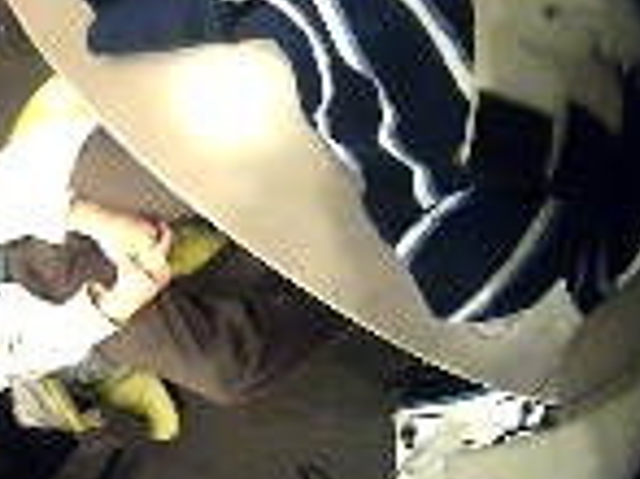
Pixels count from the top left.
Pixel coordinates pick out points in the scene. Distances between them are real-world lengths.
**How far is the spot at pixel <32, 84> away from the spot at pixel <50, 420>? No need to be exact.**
1422 millimetres

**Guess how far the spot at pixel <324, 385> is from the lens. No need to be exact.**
1142 millimetres

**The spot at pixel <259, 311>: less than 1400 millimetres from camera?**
yes

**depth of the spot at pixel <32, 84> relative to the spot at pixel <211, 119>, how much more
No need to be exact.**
762 millimetres

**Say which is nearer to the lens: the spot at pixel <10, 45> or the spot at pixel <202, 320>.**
the spot at pixel <202, 320>

